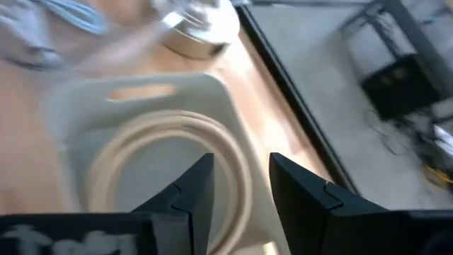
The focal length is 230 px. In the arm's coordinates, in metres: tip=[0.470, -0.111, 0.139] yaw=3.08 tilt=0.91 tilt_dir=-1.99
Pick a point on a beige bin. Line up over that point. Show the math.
Beige bin: at (84, 92)
Going straight down, the gripper lands at: (173, 207)
Error right in the picture ≈ -0.088 m
Error up in the picture ≈ 0.061 m
Picture right, in the arm's axes = (cos(yaw), sin(yaw)) = (cos(3.08), sin(3.08)) = (-0.998, 0.062)
Picture up, in the arm's axes = (-sin(yaw), cos(yaw)) = (-0.062, -0.998)
Move = error right × picture right + error up × picture up = -0.088 × (-0.998, 0.062) + 0.061 × (-0.062, -0.998) = (0.084, -0.066) m
Target = tip + move = (0.470, -0.111) + (0.084, -0.066) = (0.554, -0.177) m
Length of the move = √(0.084² + (-0.066)²) = 0.107 m
Already lined up (within 0.02 m)? 0.107 ≥ 0.02, so no
